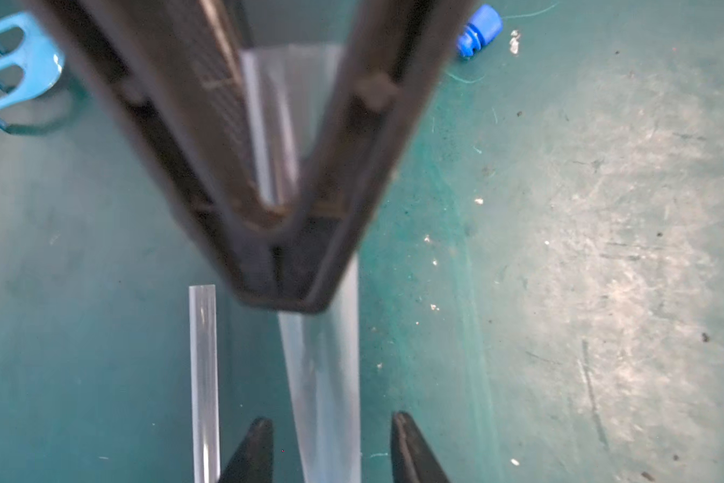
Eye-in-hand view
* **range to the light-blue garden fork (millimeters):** 254
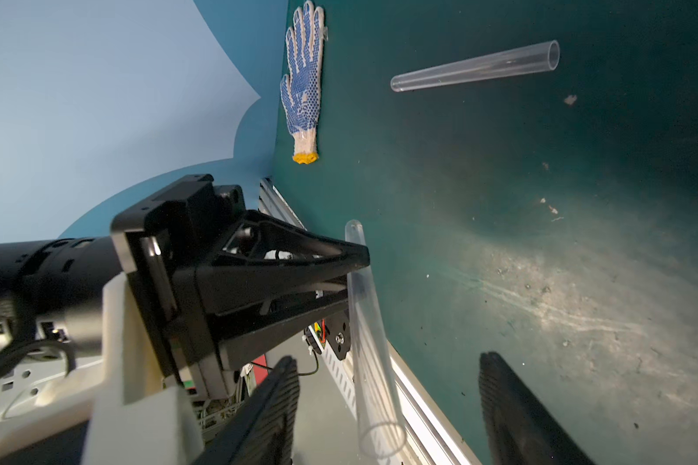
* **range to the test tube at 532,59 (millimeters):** 190
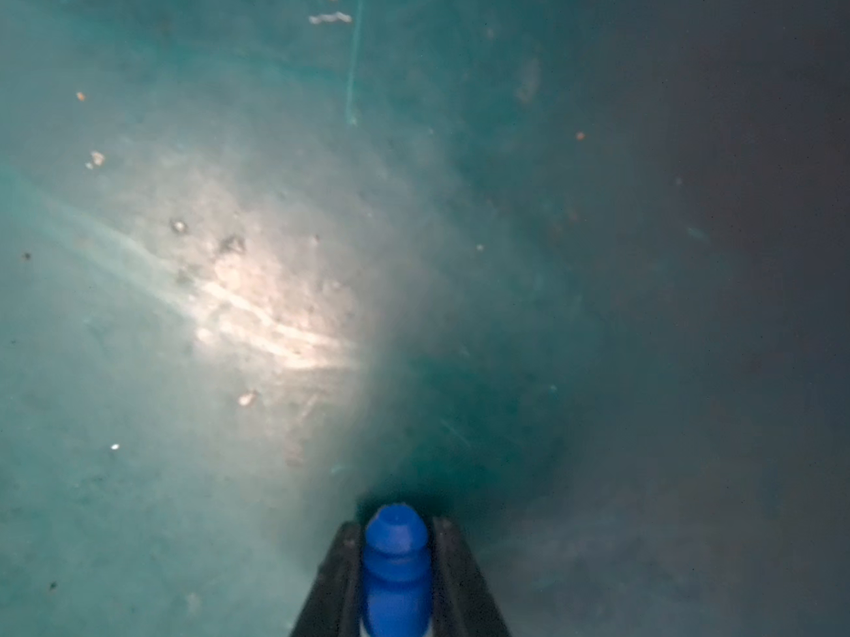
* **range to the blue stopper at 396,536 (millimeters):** 84
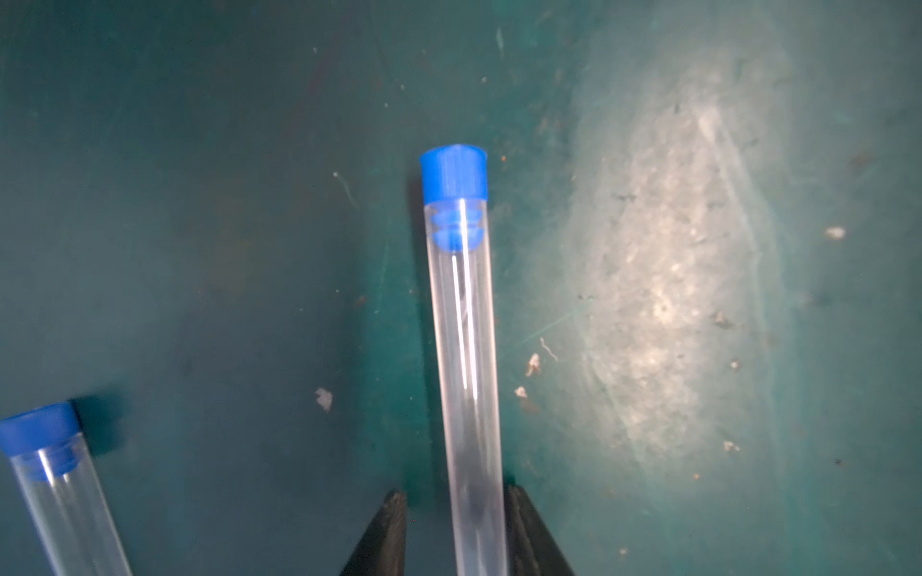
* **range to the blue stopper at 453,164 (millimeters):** 72
